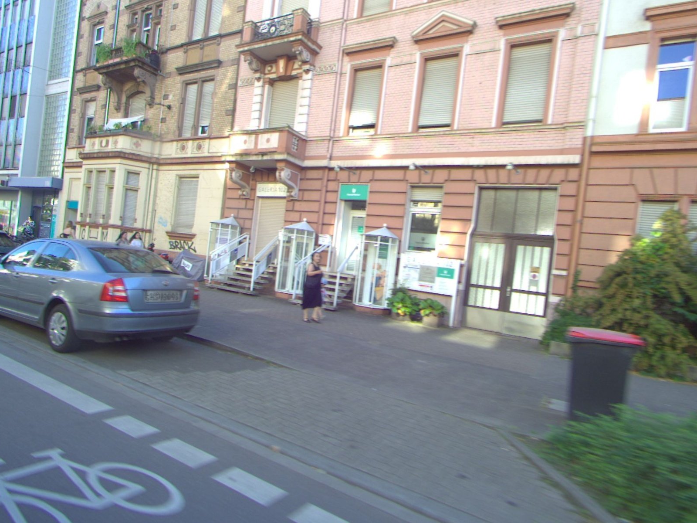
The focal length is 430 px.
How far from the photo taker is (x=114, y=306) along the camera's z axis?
529cm

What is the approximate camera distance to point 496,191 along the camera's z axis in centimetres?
1184

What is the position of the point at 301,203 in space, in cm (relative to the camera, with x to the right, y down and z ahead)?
(-158, -188, 1457)

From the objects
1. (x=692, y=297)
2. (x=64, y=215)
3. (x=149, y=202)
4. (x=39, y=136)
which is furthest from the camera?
(x=39, y=136)

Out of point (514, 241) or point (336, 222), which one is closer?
point (514, 241)

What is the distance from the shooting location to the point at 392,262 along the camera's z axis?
41.8 feet

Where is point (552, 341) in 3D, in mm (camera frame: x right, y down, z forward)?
(4408, 1654, 9323)

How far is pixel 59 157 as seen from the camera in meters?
24.8

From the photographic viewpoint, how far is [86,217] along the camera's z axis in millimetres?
19630

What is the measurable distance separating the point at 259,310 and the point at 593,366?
7.70m

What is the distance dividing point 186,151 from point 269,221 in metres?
5.35

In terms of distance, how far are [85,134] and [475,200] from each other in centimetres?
2069

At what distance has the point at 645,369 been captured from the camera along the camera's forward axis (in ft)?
26.8

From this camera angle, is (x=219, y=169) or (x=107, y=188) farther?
(x=107, y=188)

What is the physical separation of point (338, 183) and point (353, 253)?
252 cm

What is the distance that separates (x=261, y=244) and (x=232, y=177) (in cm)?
248

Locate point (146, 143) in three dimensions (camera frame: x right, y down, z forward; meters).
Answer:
(-8.69, -4.89, 18.47)

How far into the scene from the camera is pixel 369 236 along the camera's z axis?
13.0 m

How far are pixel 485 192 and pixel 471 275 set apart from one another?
7.88 ft

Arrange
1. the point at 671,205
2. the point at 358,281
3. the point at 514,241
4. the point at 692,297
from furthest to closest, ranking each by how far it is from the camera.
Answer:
the point at 358,281 > the point at 514,241 > the point at 671,205 > the point at 692,297

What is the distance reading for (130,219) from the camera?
1852 centimetres

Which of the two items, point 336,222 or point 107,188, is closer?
point 336,222

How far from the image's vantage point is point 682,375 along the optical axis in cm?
799
